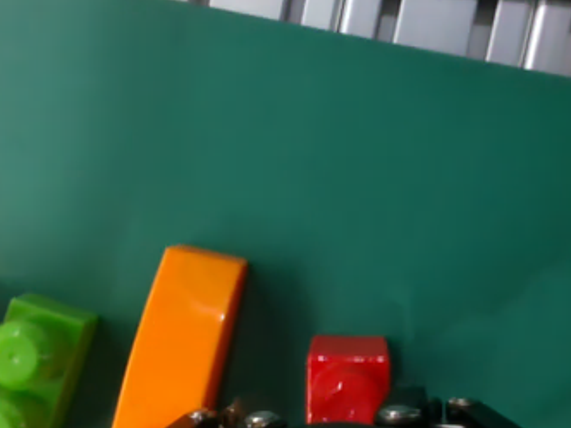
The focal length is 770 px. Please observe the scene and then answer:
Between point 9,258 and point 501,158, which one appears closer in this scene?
point 501,158

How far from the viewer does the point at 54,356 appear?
1.013 ft

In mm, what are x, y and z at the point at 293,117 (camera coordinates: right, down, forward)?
(3, -41, 326)

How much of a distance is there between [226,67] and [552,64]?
0.137 meters

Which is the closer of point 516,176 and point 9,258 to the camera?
point 516,176

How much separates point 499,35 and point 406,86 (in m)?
0.045

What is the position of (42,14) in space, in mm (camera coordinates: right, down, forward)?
(-102, -84, 334)

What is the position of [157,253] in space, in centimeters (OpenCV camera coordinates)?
(-5.4, 1.7, 33.4)

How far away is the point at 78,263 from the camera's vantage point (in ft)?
1.107

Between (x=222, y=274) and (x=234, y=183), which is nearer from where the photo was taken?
(x=222, y=274)

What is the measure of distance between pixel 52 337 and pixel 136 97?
0.339ft

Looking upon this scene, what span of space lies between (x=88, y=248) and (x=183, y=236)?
4.0 cm

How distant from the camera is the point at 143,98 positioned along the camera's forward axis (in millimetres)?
332

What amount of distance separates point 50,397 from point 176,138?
11.6cm

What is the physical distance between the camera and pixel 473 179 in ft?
1.052

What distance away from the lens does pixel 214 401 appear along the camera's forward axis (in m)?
0.320

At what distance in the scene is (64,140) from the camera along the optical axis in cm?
33.6

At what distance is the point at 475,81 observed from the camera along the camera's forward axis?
318mm

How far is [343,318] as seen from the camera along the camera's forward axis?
1.078 feet

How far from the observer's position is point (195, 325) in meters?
0.301

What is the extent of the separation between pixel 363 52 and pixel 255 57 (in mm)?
46
